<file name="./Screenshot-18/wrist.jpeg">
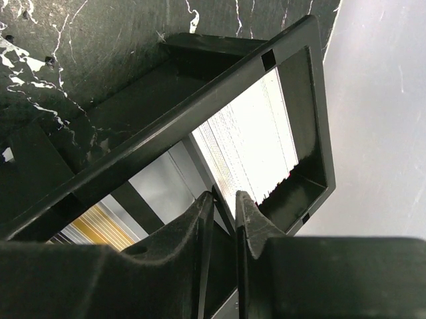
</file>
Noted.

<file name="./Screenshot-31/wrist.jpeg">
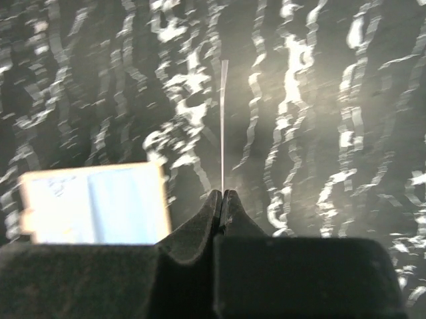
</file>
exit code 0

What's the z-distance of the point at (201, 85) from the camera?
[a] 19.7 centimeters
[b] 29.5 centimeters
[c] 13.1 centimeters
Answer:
b
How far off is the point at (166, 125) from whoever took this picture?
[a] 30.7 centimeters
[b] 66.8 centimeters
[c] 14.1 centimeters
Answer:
a
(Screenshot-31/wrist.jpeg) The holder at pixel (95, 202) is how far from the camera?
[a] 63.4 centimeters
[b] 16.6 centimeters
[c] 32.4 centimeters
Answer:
c
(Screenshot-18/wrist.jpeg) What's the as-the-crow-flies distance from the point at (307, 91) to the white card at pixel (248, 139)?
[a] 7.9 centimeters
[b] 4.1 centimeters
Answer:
b
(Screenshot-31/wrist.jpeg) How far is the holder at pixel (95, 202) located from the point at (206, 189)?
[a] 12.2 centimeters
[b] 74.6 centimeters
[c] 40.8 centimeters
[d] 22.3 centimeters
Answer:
a
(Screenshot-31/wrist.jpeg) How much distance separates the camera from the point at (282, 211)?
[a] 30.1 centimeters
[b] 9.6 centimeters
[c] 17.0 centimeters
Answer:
a
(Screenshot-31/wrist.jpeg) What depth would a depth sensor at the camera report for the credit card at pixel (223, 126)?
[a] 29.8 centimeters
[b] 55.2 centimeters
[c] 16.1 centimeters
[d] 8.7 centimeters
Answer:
a
